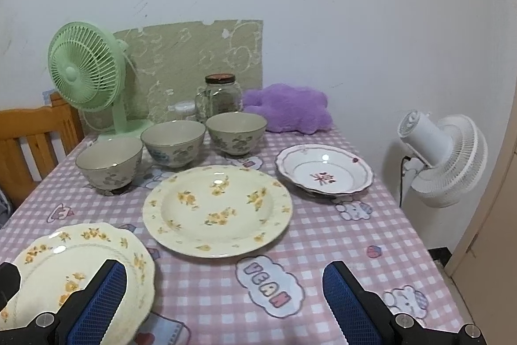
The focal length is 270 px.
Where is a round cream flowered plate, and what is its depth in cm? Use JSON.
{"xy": [207, 210], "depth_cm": 40.5}
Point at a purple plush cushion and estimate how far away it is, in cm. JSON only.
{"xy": [288, 107], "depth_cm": 62.6}
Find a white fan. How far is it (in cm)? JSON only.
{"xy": [449, 161], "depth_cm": 52.9}
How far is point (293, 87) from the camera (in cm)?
64.1
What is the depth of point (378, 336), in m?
0.07
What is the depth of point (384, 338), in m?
0.06
